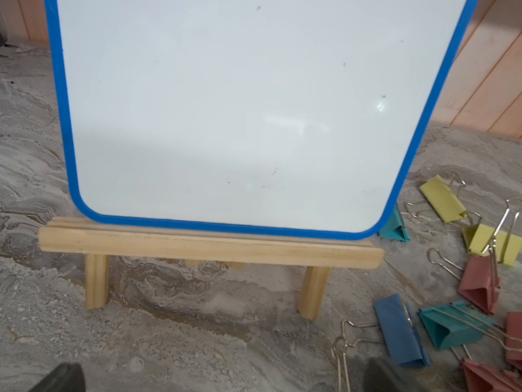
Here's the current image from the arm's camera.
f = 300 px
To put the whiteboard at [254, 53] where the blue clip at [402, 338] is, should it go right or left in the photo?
right
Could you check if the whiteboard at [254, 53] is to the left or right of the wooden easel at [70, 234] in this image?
right
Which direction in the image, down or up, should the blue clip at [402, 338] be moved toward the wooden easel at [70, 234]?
up
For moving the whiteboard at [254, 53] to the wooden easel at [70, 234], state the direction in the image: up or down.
down
